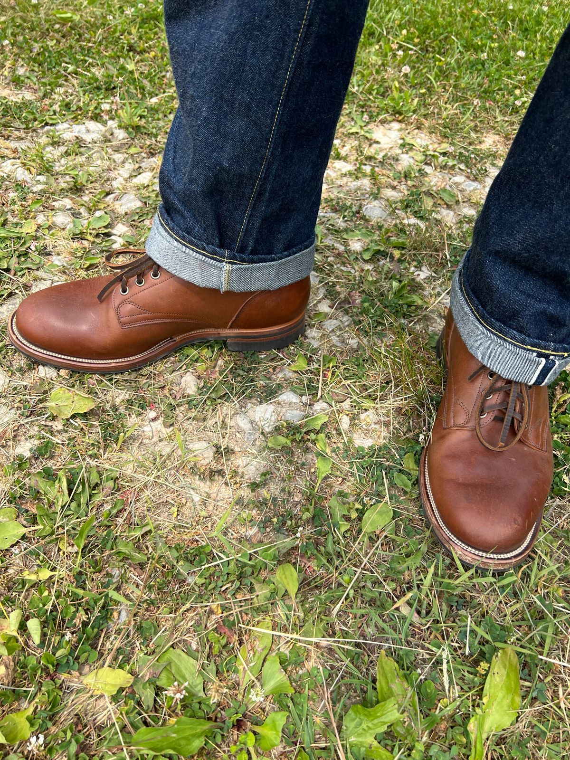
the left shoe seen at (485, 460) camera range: 58.2 centimeters
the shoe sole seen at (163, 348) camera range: 68.3 centimeters
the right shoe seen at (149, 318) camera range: 65.1 centimeters
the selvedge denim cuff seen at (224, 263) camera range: 58.5 centimeters
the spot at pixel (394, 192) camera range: 92.7 centimeters
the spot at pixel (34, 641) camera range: 51.8 centimeters
